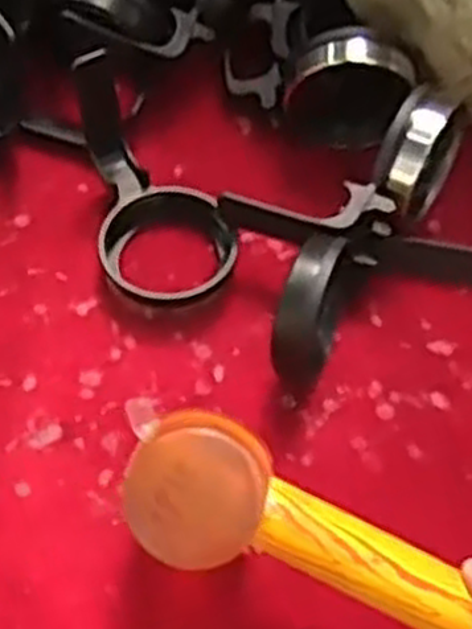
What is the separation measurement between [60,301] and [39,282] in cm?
1.8

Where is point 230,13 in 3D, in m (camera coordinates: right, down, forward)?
(-0.004, -0.170, 0.587)

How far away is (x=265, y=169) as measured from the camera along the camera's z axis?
57.6cm

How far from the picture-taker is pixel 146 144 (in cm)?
58.0

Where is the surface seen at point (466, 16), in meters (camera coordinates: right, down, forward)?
(0.111, -0.143, 0.509)

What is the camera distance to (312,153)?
576 mm

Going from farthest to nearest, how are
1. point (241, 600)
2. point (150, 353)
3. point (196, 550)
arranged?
point (150, 353)
point (241, 600)
point (196, 550)

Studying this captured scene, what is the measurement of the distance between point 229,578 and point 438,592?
0.345 ft

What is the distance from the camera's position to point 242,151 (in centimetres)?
58.2

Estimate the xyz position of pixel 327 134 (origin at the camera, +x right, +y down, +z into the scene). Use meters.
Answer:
(0.051, -0.101, 0.578)

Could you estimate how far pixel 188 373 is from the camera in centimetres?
50.5

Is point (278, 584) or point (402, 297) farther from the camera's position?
point (402, 297)

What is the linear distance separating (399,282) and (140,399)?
15.5cm

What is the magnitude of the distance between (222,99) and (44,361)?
0.637 feet

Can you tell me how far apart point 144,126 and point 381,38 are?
13.9 centimetres

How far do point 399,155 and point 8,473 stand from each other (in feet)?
0.83

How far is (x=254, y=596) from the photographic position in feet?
1.46

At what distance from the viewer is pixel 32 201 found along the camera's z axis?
1.838 feet

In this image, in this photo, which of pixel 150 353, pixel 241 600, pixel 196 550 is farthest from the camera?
pixel 150 353

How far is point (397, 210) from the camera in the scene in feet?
1.68

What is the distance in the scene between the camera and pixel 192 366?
20.00 inches

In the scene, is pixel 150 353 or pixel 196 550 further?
pixel 150 353

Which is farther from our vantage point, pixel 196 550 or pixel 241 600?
pixel 241 600
